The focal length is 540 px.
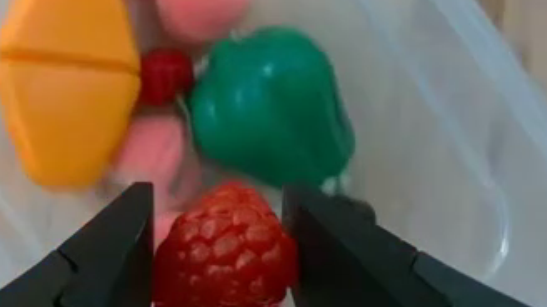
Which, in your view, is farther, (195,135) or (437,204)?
(437,204)

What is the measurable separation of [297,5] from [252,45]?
0.178 feet

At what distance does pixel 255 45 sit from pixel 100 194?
78mm

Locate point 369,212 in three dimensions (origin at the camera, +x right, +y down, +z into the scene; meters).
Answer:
(0.035, 0.022, 0.213)

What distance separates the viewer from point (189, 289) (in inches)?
3.72

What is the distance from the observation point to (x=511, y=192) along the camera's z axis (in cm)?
23.7

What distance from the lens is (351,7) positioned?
0.22 metres

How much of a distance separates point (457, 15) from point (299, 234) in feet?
0.56

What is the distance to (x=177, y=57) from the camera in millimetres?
179

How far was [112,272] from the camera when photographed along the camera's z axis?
65 millimetres

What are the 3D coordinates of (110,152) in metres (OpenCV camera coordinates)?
(-0.052, 0.000, 0.169)

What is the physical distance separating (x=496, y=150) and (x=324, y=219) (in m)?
0.17

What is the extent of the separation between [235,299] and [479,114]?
0.17 m

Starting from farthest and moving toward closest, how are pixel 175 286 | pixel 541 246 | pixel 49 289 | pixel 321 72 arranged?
pixel 541 246 > pixel 321 72 > pixel 175 286 > pixel 49 289

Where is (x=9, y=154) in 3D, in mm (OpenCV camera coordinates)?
(-95, 1, 182)

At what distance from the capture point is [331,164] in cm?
19.0

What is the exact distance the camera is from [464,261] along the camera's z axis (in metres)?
0.23

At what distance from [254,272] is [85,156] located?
0.297 ft

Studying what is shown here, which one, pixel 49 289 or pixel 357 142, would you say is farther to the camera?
pixel 357 142

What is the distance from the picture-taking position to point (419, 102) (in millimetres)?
227

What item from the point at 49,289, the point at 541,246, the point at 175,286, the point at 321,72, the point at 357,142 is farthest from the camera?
the point at 541,246

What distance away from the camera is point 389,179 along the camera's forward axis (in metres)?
0.22
